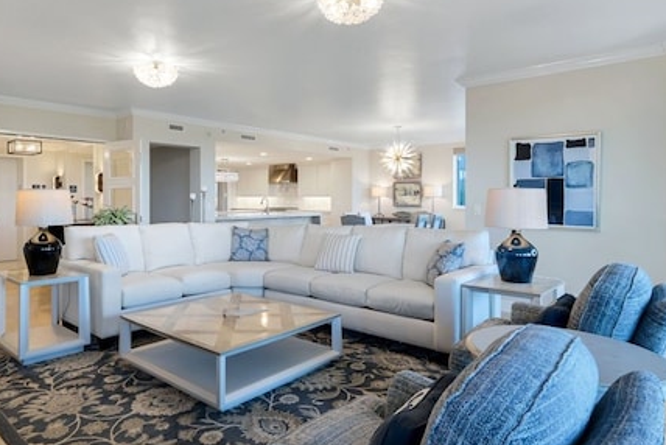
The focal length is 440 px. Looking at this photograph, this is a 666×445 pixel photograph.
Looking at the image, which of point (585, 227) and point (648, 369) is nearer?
point (648, 369)

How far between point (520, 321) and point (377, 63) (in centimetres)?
294

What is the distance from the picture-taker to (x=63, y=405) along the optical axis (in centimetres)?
240

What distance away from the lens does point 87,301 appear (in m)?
3.38

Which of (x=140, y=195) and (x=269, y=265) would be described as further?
(x=140, y=195)

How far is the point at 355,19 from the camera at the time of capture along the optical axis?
8.93 ft

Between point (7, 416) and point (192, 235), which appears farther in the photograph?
point (192, 235)

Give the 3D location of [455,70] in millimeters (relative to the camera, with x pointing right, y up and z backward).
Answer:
(1270, 1632, -4871)

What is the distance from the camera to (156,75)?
12.8 ft

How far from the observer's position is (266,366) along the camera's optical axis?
9.28 ft

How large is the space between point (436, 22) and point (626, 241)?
274cm

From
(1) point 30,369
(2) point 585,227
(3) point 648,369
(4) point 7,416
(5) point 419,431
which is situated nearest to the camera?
(5) point 419,431

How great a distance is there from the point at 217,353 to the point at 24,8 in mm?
2763

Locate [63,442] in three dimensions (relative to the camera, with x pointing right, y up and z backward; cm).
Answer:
(-134, -109, -205)

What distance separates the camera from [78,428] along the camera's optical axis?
218 cm

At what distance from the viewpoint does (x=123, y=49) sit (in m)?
3.71

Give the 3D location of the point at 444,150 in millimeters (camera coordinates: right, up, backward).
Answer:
(2493, 1693, -10553)

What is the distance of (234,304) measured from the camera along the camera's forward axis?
3.28 m

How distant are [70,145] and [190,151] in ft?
9.70

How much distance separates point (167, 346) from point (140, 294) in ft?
2.50

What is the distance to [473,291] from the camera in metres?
3.34

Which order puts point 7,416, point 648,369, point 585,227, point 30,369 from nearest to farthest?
point 648,369, point 7,416, point 30,369, point 585,227

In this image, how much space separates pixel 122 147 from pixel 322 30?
3720mm
